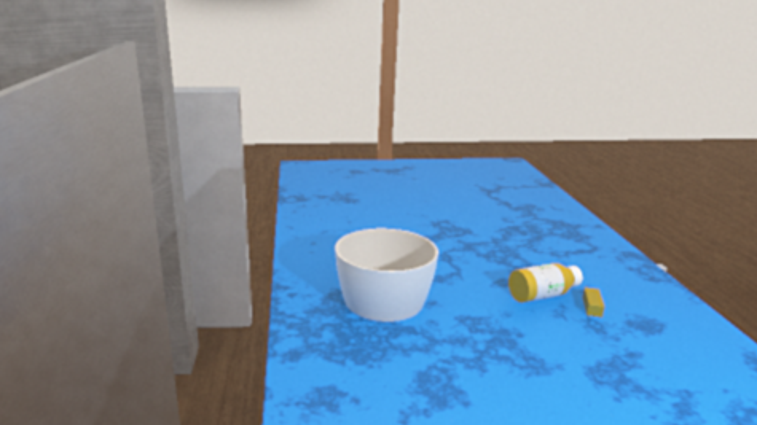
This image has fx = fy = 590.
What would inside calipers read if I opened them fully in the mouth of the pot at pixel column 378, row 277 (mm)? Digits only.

141

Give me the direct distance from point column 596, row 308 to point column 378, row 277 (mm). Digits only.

319

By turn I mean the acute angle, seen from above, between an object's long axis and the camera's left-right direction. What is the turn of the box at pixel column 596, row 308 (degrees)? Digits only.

80

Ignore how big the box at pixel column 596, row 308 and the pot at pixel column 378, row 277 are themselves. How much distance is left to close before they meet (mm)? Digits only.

220

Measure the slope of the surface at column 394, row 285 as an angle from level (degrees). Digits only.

84

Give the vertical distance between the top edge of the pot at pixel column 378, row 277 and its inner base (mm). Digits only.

81

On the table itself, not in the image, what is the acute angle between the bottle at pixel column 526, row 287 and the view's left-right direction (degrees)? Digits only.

25

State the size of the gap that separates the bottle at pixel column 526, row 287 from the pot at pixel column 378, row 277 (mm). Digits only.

122

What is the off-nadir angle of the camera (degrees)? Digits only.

69

